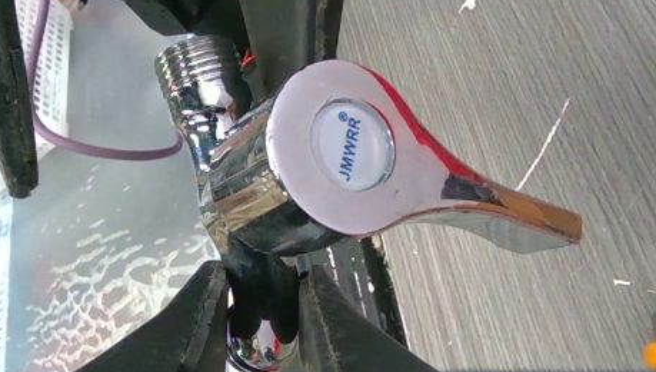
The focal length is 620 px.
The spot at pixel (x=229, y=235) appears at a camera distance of 12.7 centimetres.
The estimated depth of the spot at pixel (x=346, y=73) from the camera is 10.3 centimetres.
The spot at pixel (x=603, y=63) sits 32.7 centimetres from the camera.
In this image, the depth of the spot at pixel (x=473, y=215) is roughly 11.2 centimetres.
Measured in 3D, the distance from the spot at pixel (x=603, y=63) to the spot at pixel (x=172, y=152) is 34.2 centimetres.
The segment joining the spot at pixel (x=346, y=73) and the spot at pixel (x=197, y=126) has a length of 4.3 centimetres.
